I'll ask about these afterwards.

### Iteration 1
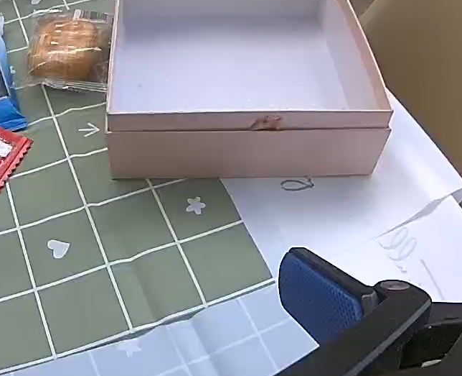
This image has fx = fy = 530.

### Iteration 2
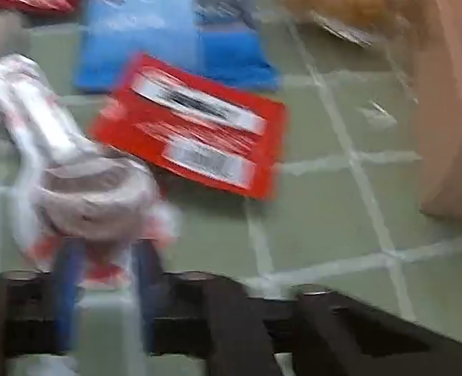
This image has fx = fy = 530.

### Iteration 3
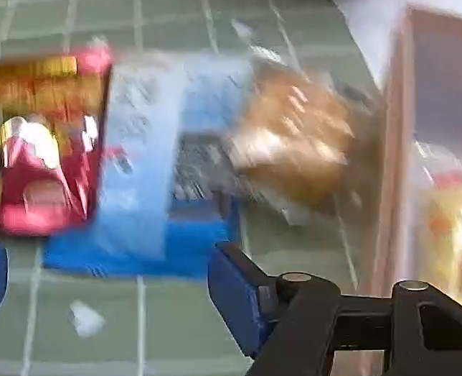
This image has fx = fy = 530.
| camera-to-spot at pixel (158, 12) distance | 37.3 centimetres. |
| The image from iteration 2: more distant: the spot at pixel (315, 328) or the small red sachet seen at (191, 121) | The small red sachet seen at (191, 121). |
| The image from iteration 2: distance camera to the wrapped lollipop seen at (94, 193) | 19.6 centimetres. |
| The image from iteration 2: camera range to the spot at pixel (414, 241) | 21.5 centimetres. |
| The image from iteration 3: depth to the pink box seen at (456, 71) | 28.9 centimetres. |
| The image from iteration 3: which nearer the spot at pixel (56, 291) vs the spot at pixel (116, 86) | The spot at pixel (56, 291). |
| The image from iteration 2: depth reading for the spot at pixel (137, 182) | 19.8 centimetres. |
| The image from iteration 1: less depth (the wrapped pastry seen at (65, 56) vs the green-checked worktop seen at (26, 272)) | The green-checked worktop. |
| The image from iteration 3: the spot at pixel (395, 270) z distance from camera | 17.9 centimetres. |
